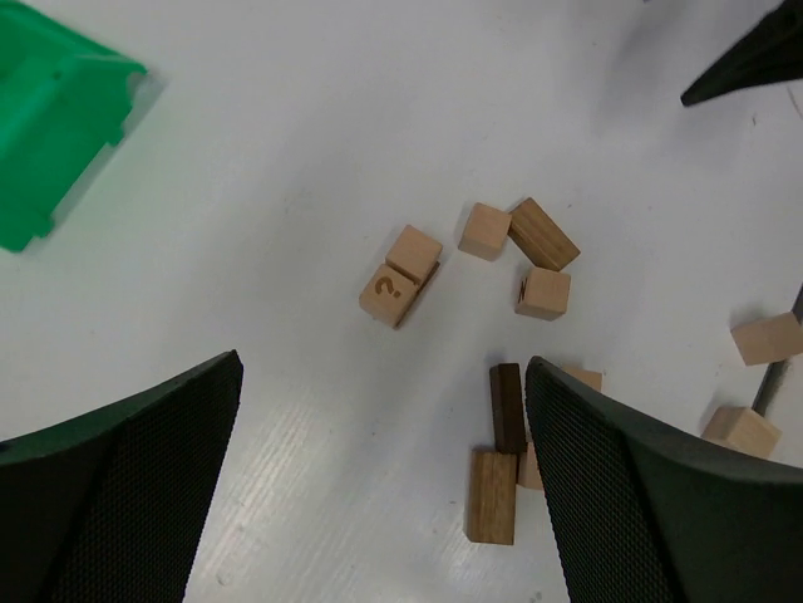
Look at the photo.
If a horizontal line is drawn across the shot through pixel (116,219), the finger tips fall below it.
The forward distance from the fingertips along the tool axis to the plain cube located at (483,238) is 19 cm.
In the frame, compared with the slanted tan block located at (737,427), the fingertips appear higher.
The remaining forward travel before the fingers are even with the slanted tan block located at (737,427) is 7 cm.
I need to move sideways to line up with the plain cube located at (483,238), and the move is 6 cm right.
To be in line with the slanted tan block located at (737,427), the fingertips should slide 24 cm right.
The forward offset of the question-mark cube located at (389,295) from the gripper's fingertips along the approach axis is 13 cm.
